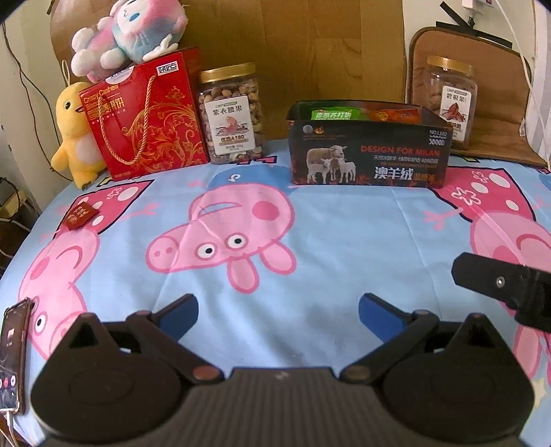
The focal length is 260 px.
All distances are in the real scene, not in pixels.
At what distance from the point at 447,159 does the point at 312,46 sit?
0.311 metres

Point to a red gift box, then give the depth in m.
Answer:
(148, 117), 0.332 m

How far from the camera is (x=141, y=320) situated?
81 mm

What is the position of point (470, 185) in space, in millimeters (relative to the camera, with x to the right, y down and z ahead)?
(264, -70, 284)

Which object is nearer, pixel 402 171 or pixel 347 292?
pixel 347 292

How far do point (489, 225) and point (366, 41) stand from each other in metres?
0.380

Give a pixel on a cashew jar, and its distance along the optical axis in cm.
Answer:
(232, 113), 33.4 cm

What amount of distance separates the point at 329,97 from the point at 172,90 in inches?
11.39

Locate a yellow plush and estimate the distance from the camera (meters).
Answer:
(74, 134), 0.335 meters

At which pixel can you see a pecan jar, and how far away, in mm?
(449,100), 318 mm

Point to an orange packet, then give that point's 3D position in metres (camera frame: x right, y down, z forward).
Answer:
[393, 115], at (0.153, -0.167, 0.303)

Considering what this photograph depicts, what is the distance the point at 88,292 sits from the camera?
21.3 centimetres

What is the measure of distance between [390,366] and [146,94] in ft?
1.379

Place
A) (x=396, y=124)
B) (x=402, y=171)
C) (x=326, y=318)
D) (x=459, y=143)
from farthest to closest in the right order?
(x=459, y=143) > (x=402, y=171) > (x=396, y=124) > (x=326, y=318)

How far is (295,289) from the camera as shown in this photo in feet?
0.666

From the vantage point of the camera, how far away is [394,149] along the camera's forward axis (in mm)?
262

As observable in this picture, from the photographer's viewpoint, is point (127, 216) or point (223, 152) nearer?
point (127, 216)

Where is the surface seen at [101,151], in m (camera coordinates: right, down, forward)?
(-0.325, -0.153, 0.361)

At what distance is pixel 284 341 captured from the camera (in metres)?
0.171

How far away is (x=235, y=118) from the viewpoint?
1.115 feet

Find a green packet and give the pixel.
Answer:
(331, 114)

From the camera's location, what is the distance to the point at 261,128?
0.365m

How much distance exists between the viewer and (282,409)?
0.152 feet
